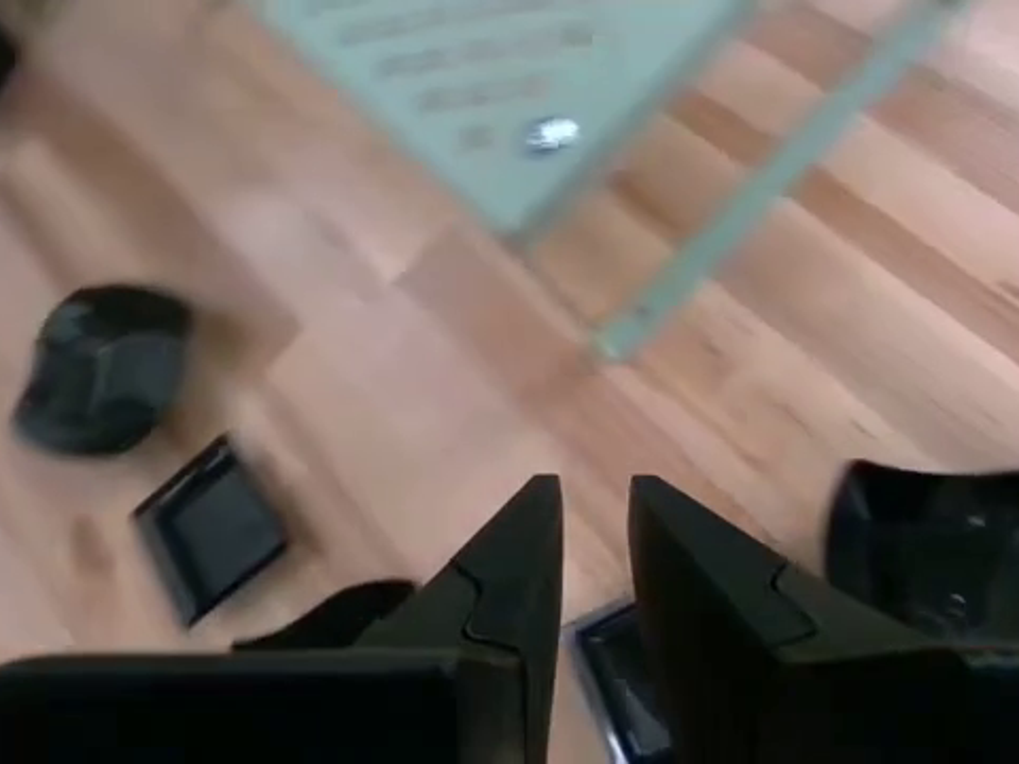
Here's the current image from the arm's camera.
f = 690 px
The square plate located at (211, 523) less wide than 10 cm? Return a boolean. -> true
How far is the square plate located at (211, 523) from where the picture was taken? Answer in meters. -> 0.304 m
